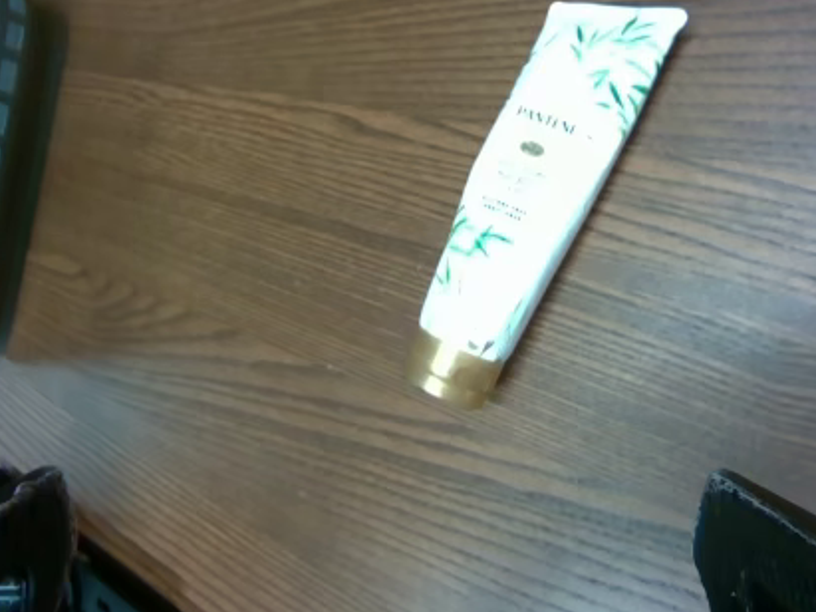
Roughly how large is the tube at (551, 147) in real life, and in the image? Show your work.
Real span ≈ 21.5 cm
Edge pixels: (429, 393), (621, 7)
Span in the image = √((621 - 429)² + (393 - 7)²) = 431 px
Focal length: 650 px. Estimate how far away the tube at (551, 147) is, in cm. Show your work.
Distance from the camera = focal length × real span / span in the image = 650 × 21.5 / 431 = 32.4 cm
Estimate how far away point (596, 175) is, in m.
0.303
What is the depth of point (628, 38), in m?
0.310
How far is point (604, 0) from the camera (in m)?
0.335
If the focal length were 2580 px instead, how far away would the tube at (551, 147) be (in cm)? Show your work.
Distance from the camera = focal length × real span / span in the image = 2580 × 21.5 / 431 = 128.7 cm
